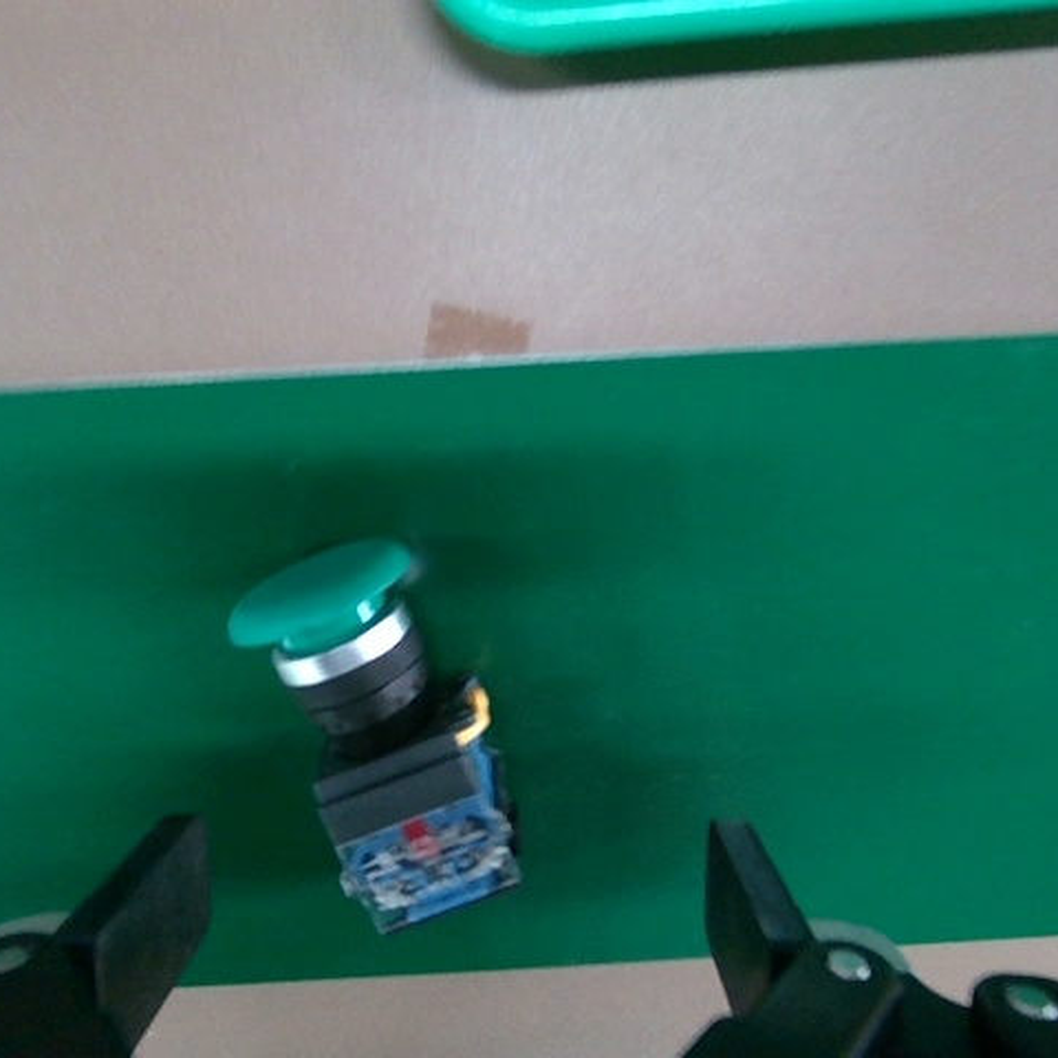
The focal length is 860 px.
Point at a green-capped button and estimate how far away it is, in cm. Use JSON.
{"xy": [322, 600], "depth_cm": 17.0}
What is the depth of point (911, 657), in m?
0.197
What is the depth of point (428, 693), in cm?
18.1
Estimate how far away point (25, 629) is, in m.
0.190
